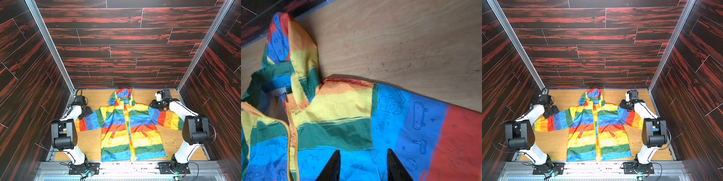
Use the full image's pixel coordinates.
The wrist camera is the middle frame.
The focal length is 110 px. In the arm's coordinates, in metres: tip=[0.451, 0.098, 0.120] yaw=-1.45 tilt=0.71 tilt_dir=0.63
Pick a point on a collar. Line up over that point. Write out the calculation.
Collar: at (278, 92)
Going straight down, the gripper lands at: (382, 133)
Gap right in the image ≈ -0.287 m
Gap up in the image ≈ 0.082 m
Image right, in the arm's axes = (cos(yaw), sin(yaw)) = (cos(-1.45), sin(-1.45)) = (0.121, -0.993)
Image up, in the arm's axes = (-sin(yaw), cos(yaw)) = (0.993, 0.121)
Move = gap right × image right + gap up × image up = -0.287 × (0.121, -0.993) + 0.082 × (0.993, 0.121) = (0.047, 0.295) m
New position = tip + move = (0.451, 0.098) + (0.047, 0.295) = (0.498, 0.393) m
Distance to move = √(0.047² + 0.295²) = 0.299 m
Lined up to begin with (within 0.02 m)? 0.299 ≥ 0.02, so no
